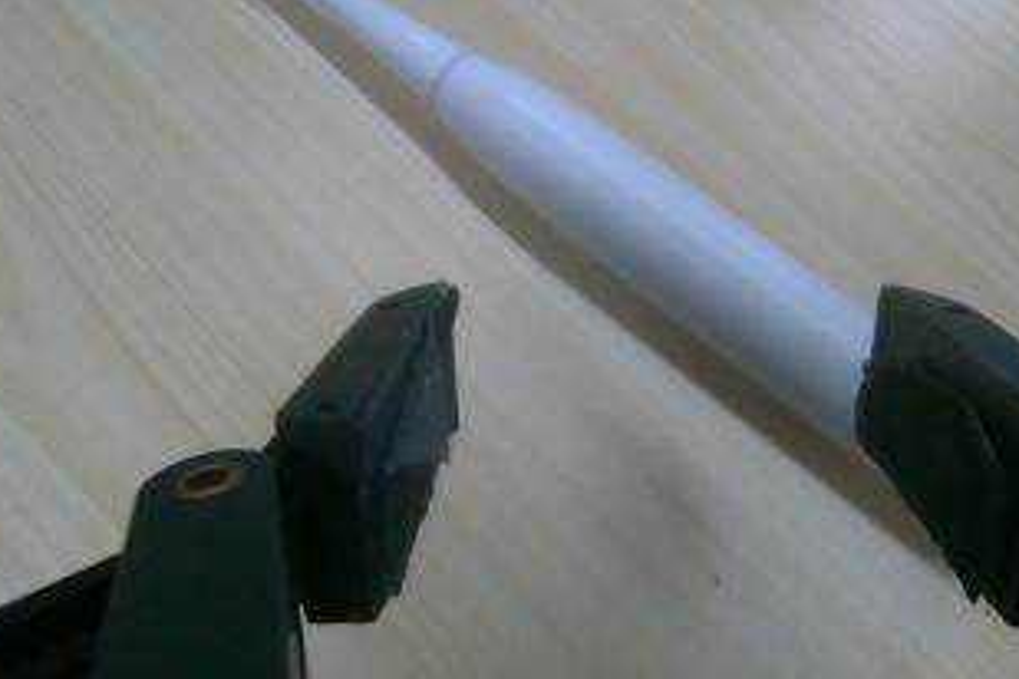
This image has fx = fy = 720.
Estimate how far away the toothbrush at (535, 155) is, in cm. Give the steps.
Real span ≈ 2.4 cm
Opposite edges: (510, 190), (575, 103)
Span in the image = √((575 − 510)² + (190 − 103)²) = 109 px
Depth = focal length × real span ÷ span in the image = 720 × 2.4 ÷ 109 = 15.9 cm
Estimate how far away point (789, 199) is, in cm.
17.7
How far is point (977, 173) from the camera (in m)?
0.189
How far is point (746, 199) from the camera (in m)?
0.175
